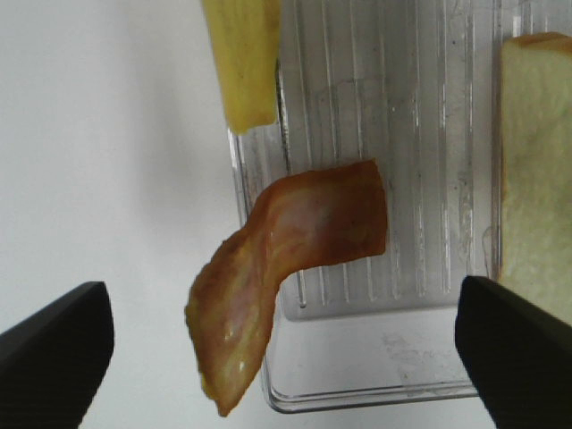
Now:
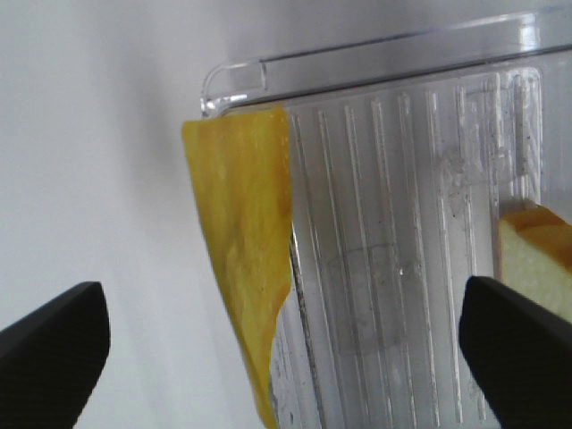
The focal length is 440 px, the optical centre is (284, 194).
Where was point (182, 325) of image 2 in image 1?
[154, 160]
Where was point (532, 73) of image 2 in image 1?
out of view
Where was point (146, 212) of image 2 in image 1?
[117, 21]
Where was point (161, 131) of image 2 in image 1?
out of view
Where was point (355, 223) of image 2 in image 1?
[347, 49]
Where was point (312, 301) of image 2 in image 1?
[296, 139]
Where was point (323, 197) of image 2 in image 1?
[314, 16]
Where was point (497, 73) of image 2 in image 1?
out of view
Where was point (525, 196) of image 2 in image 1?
[530, 24]
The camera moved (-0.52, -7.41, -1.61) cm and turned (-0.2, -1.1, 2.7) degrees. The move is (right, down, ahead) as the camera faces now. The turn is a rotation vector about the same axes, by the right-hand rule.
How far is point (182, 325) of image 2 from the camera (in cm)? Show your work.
In image 1: (154, 160)
Lens distortion: small
Corrected for the turn = (154, 160) rotated by (0.2, 1.1, -2.7) degrees = (162, 165)
Disparity in y = 165 - 325 = -160 px
Pixels from centre = 165 - 194 = -29 px
Depth = (focal length * move down - pixels from centre * move ahead) / disparity = (440 * (-7.41) - (-29) * (-1.61)) / (-160) = (-3260.4 - 46.69) / (-160) = -3307.09 / (-160) = 20.7 cm
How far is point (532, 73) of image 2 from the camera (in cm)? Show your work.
In image 1: out of view, so can't triangulate
Estimated depth ~ 18.0 cm
